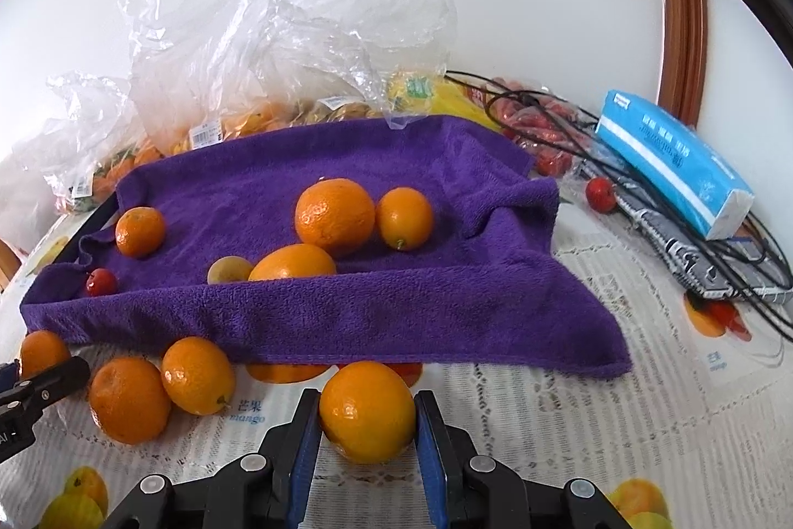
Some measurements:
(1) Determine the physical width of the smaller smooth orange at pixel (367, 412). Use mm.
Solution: 31 millimeters
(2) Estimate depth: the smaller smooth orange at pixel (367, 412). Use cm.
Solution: 9.7 centimeters
